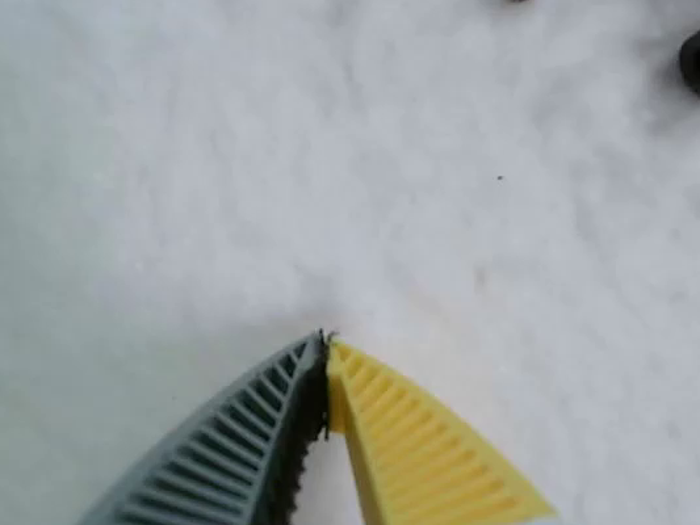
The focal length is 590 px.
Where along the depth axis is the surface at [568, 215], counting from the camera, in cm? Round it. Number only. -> 15
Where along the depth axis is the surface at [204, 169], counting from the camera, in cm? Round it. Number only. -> 15
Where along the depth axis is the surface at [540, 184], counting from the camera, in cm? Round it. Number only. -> 15
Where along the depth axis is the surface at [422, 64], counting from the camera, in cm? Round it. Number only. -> 15
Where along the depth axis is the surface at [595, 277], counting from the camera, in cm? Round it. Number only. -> 14
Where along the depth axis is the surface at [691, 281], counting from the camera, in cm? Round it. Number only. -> 14
